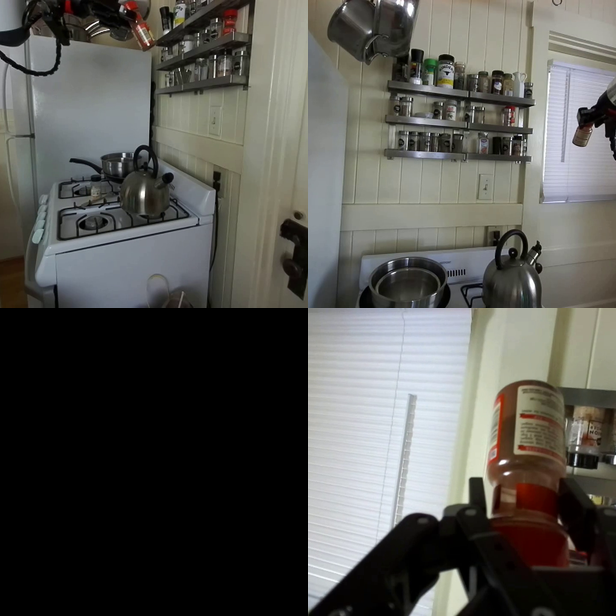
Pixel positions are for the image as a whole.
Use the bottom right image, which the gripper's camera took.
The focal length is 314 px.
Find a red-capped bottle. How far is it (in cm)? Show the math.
Position in the image: (528, 465)
Edges: (487, 474), (565, 472)
Span in pixels = √((565 - 487)² + (474 - 472)²) = 78 px
Physical span ≈ 4.1 cm
Depth = focal length × physical span / span in pixels = 314 × 4.1 / 78 = 16.5 cm
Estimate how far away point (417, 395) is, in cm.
70.9
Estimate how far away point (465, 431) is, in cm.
66.3
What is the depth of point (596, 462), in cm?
44.4
